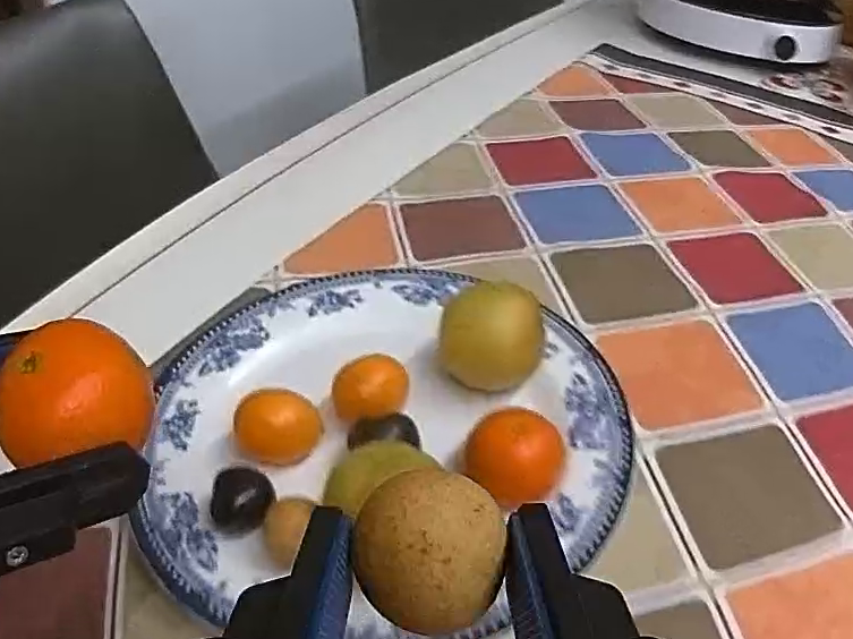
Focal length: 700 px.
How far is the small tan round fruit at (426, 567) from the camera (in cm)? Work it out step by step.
Physical size ≈ 2.7 cm
Edges: (420, 633), (437, 469)
Apparent size = √((437 − 420)² + (633 − 469)²) = 165 px
Distance = focal length × physical size ÷ apparent size = 700 × 2.7 ÷ 165 = 11.5 cm
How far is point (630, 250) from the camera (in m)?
0.402
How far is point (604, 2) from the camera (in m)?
0.835
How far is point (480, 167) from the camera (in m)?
0.487
